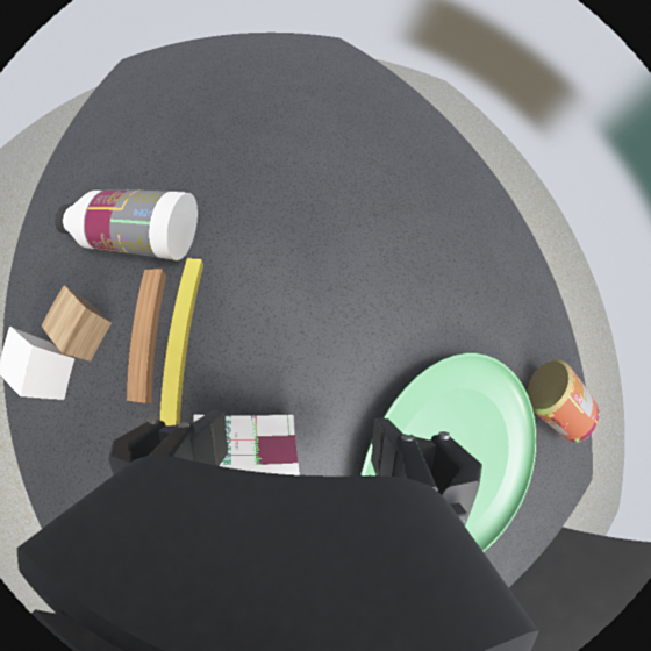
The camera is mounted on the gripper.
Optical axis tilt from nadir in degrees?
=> ~20°.
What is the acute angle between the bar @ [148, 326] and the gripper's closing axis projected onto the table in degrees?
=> ~87°.
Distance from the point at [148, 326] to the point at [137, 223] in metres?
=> ~0.075 metres.
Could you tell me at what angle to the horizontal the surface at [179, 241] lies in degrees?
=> ~90°.
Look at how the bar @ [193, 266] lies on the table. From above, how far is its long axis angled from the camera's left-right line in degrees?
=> ~88°.
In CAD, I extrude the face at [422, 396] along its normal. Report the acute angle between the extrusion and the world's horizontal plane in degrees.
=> ~70°.
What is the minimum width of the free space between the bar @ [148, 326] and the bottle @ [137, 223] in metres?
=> ~0.009 metres.
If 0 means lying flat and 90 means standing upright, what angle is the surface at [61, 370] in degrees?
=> ~90°.
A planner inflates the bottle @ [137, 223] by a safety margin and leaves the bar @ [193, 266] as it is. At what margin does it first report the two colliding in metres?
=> ~0.006 metres.
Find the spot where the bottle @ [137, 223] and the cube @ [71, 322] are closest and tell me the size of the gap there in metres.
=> ~0.042 metres.
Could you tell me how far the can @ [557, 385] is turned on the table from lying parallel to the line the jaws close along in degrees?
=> ~28°.
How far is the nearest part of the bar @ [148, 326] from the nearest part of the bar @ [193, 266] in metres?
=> ~0.012 metres.
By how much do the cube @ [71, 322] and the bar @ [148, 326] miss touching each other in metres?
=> ~0.031 metres.
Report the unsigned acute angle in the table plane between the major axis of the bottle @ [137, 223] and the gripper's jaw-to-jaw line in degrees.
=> ~6°.
